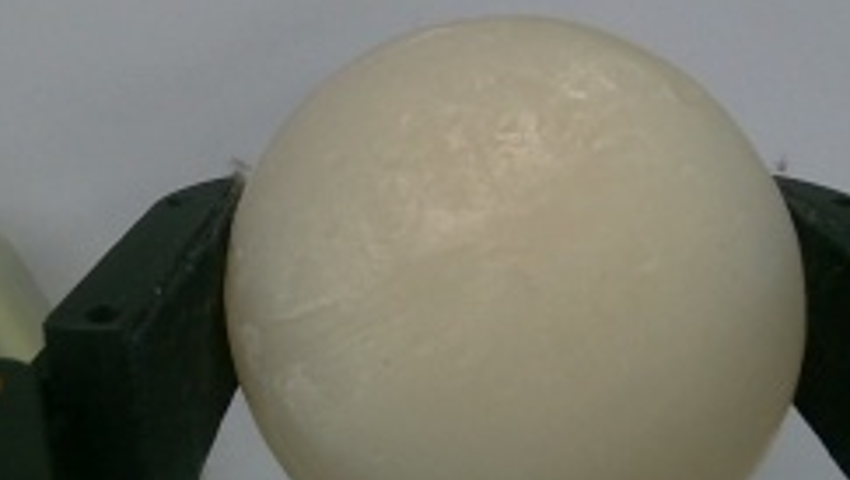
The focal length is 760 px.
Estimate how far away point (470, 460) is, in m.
0.070
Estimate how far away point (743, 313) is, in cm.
7.5
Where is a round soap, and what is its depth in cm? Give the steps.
Location: (515, 285)
Edges: (229, 303), (802, 303)
Size in the image = 802 − 229 = 573 px
Physical size ≈ 6.0 cm
Depth = focal length × physical size ÷ size in the image = 760 × 6.0 ÷ 573 = 8.0 cm
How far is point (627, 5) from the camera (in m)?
0.248
